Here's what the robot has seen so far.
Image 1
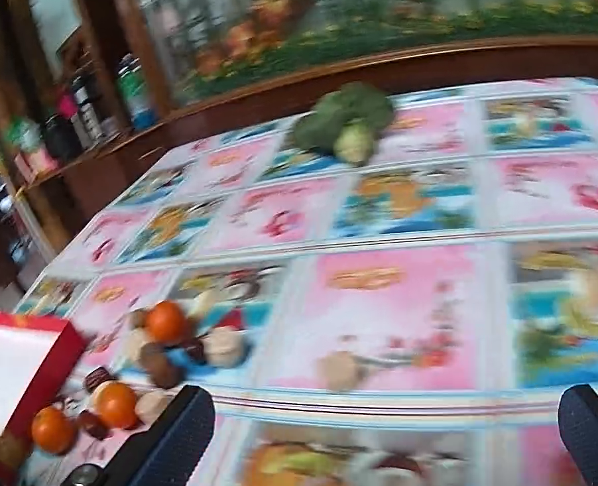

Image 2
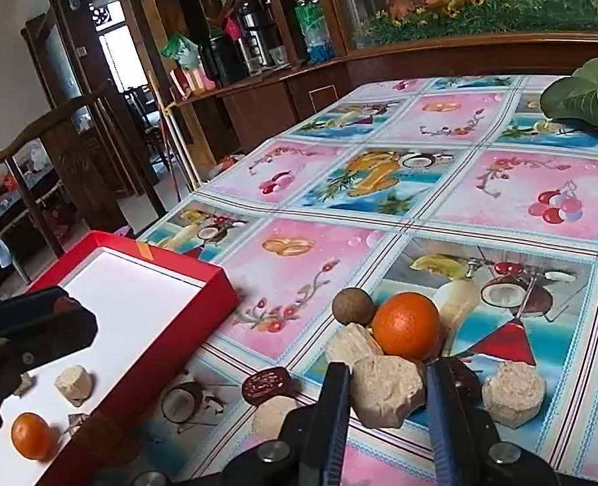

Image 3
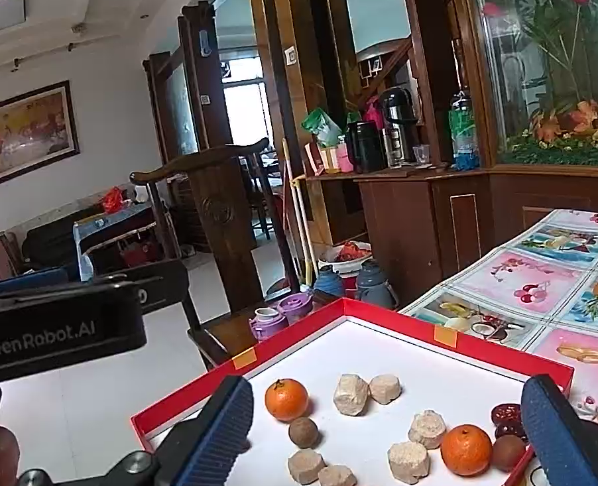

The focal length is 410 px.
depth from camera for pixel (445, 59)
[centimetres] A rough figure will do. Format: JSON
{"result_cm": 156}
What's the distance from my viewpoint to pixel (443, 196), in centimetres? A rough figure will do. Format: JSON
{"result_cm": 154}
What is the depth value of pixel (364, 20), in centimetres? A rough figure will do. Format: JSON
{"result_cm": 463}
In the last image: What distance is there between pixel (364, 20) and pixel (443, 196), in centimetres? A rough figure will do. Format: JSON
{"result_cm": 408}
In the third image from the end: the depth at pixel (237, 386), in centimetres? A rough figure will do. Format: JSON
{"result_cm": 25}
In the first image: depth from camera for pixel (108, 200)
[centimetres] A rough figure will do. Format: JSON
{"result_cm": 169}
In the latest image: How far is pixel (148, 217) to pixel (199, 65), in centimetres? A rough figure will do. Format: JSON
{"result_cm": 147}
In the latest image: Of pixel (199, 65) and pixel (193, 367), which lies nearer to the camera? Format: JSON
{"result": "pixel (193, 367)"}
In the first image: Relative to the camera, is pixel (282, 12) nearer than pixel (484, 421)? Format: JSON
{"result": false}
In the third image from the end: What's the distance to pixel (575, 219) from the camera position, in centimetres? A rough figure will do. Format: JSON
{"result_cm": 26}
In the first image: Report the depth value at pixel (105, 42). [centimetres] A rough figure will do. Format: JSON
{"result_cm": 148}
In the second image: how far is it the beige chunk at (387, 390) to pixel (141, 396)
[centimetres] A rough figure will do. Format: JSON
{"result_cm": 18}
